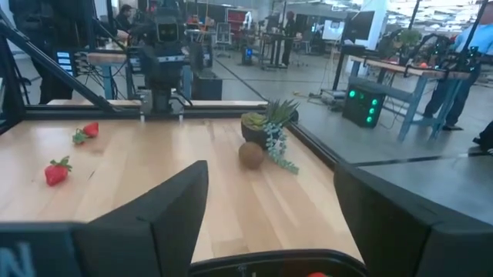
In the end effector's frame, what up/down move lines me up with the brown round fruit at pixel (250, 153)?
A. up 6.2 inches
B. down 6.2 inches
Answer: B. down 6.2 inches
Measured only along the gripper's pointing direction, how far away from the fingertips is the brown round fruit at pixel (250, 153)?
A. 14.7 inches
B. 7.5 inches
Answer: A. 14.7 inches
